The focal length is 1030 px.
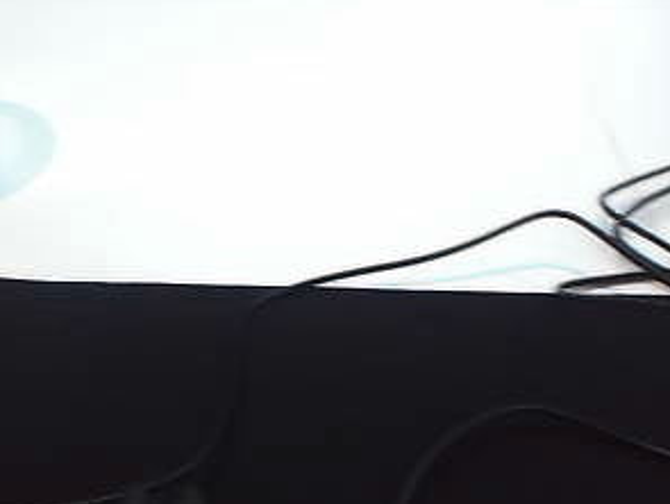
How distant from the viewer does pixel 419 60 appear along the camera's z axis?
0.527 metres

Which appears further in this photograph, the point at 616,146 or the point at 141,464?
the point at 616,146

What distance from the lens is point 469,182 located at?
433 mm

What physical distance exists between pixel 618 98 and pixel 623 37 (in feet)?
0.241

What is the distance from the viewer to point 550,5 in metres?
0.590

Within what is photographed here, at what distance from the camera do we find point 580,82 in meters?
0.511

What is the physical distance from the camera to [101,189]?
422 mm

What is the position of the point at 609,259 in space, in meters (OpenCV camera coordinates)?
(0.100, 0.002, 0.390)

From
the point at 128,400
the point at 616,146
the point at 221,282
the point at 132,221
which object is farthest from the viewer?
the point at 616,146

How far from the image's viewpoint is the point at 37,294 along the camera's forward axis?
35.5cm

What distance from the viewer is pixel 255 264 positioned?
383 millimetres

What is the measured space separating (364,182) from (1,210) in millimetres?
149

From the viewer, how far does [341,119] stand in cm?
47.6

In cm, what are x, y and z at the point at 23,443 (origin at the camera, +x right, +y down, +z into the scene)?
(-9.0, 5.5, 30.1)

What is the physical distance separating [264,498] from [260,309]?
0.260 ft

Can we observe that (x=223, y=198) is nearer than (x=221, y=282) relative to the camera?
No

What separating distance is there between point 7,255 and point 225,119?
0.131 meters
